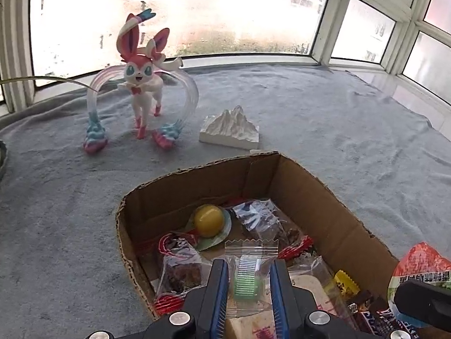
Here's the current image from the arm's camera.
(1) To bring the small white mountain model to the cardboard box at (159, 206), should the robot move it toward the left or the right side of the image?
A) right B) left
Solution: B) left
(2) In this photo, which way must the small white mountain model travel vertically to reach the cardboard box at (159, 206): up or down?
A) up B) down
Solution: B) down
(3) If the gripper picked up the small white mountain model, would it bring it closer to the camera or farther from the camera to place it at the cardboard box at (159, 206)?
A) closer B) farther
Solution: A) closer
